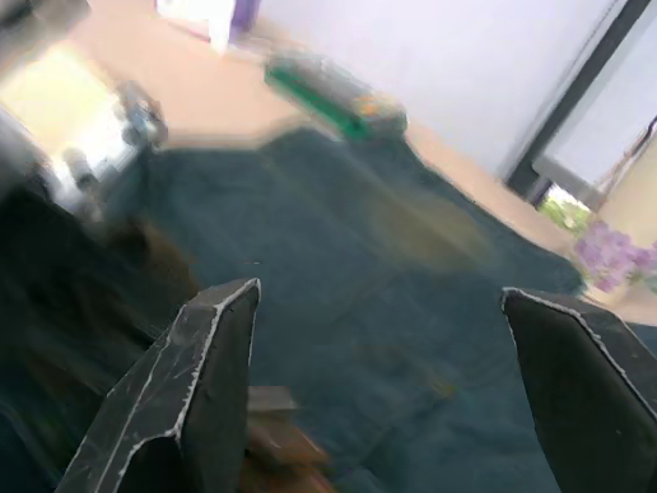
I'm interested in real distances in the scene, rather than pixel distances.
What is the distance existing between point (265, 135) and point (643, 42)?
581 mm

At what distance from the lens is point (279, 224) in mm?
329

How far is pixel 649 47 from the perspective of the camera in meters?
0.667

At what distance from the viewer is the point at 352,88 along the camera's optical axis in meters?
0.599

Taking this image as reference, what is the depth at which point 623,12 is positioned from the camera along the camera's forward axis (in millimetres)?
669

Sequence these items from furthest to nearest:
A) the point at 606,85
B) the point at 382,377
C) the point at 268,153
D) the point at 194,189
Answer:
the point at 606,85, the point at 268,153, the point at 194,189, the point at 382,377

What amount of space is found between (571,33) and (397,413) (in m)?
0.702

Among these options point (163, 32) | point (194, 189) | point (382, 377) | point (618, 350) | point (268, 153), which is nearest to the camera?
point (618, 350)

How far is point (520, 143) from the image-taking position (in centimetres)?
77.0

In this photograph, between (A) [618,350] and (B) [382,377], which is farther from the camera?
(B) [382,377]

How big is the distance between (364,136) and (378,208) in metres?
0.143

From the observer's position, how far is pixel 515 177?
79.1 centimetres

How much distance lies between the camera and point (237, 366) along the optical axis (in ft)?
0.270

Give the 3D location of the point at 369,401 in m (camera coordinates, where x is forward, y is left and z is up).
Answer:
(0.238, -0.020, -0.075)

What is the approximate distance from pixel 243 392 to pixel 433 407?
18.8 cm

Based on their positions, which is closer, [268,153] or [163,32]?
[268,153]

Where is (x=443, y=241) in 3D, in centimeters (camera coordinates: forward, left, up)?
(39.8, -9.4, 0.4)

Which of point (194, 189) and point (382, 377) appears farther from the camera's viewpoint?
point (194, 189)

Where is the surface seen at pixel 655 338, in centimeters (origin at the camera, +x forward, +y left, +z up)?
(40.5, -27.7, -7.8)

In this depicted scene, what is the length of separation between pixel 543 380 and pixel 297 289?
8.22 inches

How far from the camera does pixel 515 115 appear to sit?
2.537 ft

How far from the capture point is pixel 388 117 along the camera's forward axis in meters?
0.587
